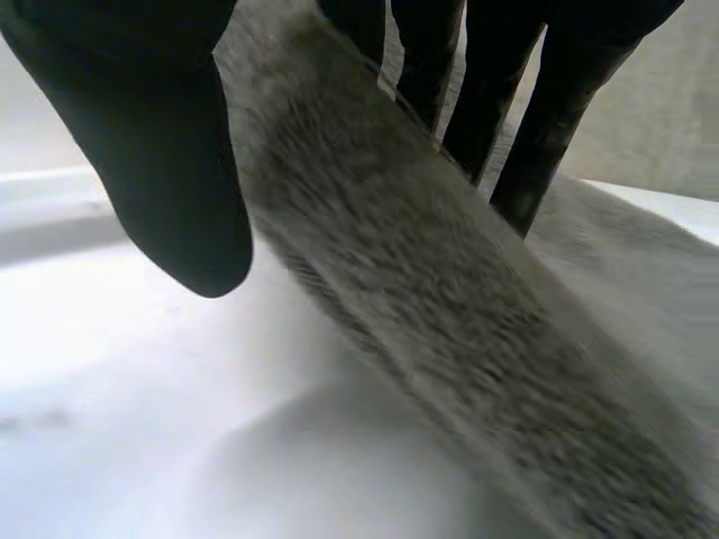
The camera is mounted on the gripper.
<question>Estimate how far from the lens pixel (627, 126) is.
A: 280mm
B: 1195mm
C: 136mm
D: 579mm</question>
<answer>D</answer>
<question>What depth would a depth sensor at the camera report for pixel (585, 155)?
A: 167mm
B: 623mm
C: 323mm</question>
<answer>B</answer>
<question>Need depth of pixel (610, 134) from the camera.
A: 322mm
B: 595mm
C: 175mm</question>
<answer>B</answer>
<question>Find the real distance, not the image one, between pixel (610, 134) and pixel (666, 27).
A: 131mm
B: 191mm</question>
<answer>A</answer>
<question>Let me check the distance from pixel (613, 127) to pixel (663, 87).
A: 14mm
B: 68mm
C: 7mm
D: 31mm</question>
<answer>B</answer>
<question>Report the depth value at pixel (613, 127).
A: 589mm
B: 1831mm
C: 1039mm</question>
<answer>A</answer>
<question>Distance of pixel (663, 87) from the lens?
A: 541mm
B: 941mm</question>
<answer>A</answer>
<question>How far does pixel (680, 139) sit from pixel (627, 126)?
A: 92mm
B: 134mm
C: 63mm</question>
<answer>C</answer>
